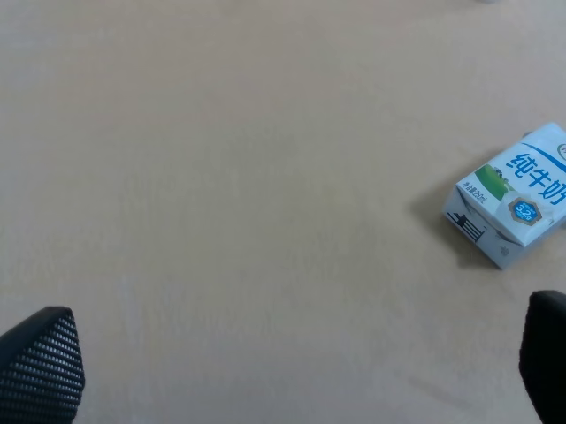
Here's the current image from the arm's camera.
Straight-line distance, the carton at (517, 208) to the surface at (481, 193) (m)? Leave out the unit.
0.026
Let me know how far beyond the carton at (517, 208) the surface at (303, 44) sits along the viewing direction. [m] Leave out the unit.
0.157
What's the camera's distance to the surface at (470, 26) (m)? Leave out the unit.
0.548
